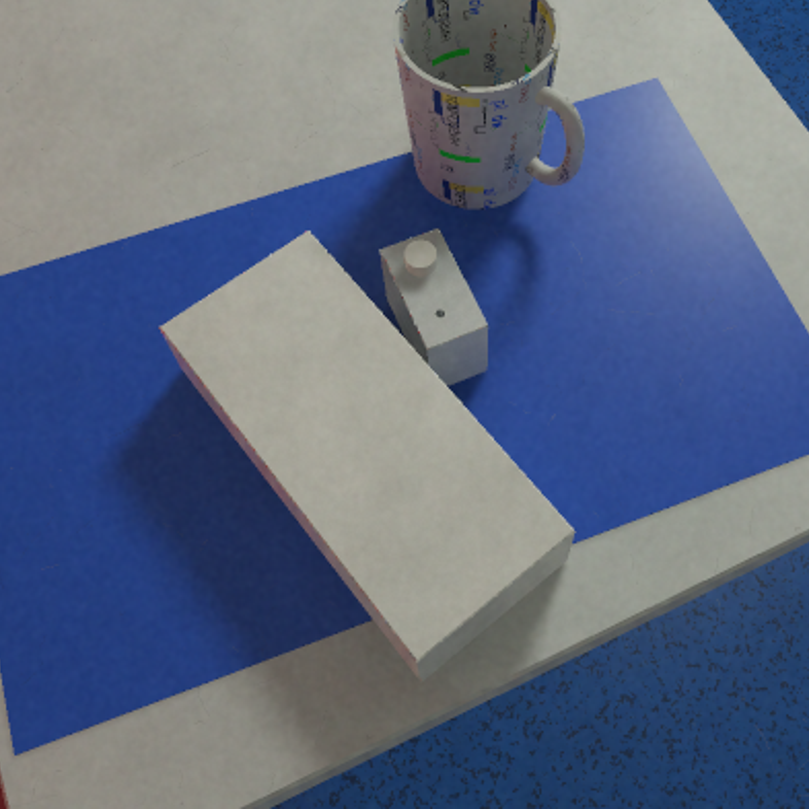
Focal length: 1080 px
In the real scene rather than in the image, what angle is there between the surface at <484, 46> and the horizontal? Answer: Roughly 87°
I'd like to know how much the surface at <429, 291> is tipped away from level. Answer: Roughly 0°
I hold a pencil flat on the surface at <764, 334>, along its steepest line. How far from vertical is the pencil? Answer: Roughly 90°
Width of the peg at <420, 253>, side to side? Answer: Roughly 17 mm
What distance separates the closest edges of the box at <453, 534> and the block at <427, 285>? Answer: Roughly 4 mm
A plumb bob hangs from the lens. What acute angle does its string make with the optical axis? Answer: Roughly 24°
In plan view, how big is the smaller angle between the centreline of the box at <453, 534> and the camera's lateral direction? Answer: Roughly 52°
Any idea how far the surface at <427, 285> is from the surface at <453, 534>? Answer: Roughly 130 mm
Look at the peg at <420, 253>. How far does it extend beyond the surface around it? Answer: Roughly 9 mm
